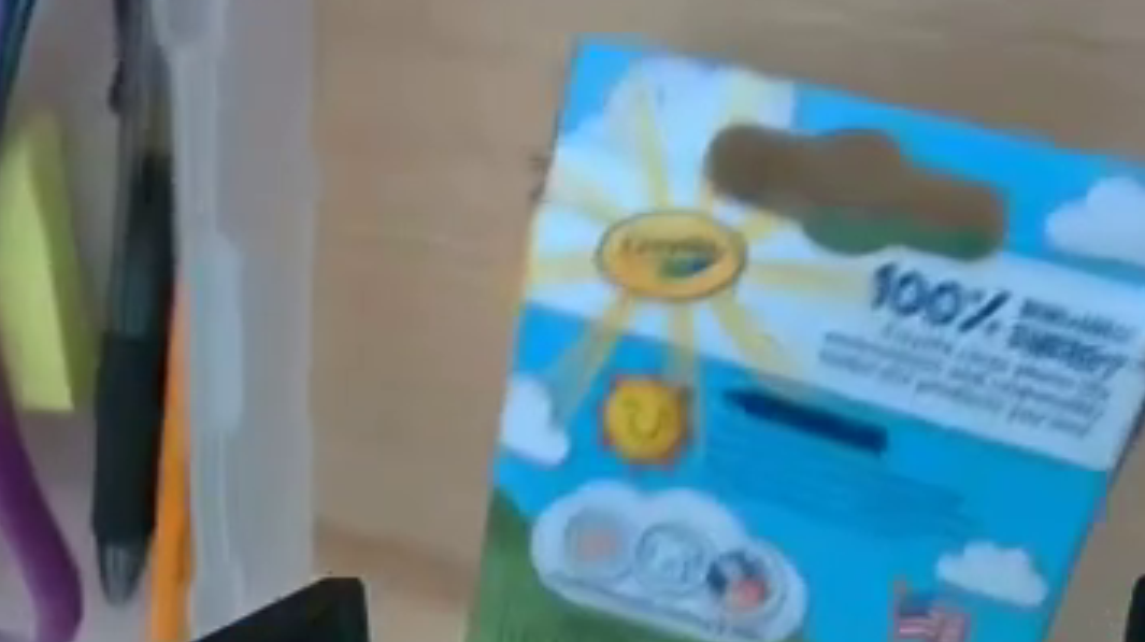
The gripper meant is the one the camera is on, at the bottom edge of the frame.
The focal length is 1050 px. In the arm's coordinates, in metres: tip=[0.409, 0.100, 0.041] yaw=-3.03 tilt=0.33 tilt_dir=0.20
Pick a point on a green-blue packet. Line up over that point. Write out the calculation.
Green-blue packet: pixel (820, 550)
Where the gripper would land: (780, 546)
Offset right in the picture ≈ 0.005 m
Offset up in the picture ≈ -0.001 m
Picture right, in the arm's axes = (cos(yaw), sin(yaw)) = (cos(-3.03), sin(-3.03)) = (-0.994, -0.111)
Picture up, in the arm's axes = (-sin(yaw), cos(yaw)) = (0.111, -0.994)
Move = offset right × picture right + offset up × picture up = 0.005 × (-0.994, -0.111) + (-0.001) × (0.111, -0.994) = (-0.005, 0.000) m
New position = tip + move = (0.409, 0.100) + (-0.005, 0.000) = (0.404, 0.100) m
Distance to move = √((-0.005)² + 0.000²) = 0.005 m
Lined up already (within 0.02 m)? 0.005 < 0.02, so yes
